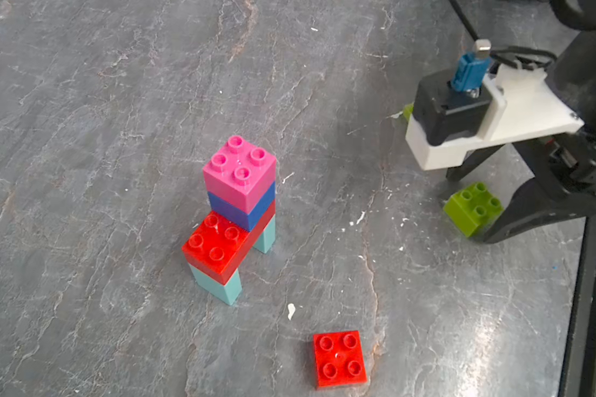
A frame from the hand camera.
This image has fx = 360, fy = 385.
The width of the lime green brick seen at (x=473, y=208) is 37 mm.
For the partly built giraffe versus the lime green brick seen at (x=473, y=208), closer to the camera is the partly built giraffe.
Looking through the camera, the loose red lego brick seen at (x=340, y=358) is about 238 mm away.
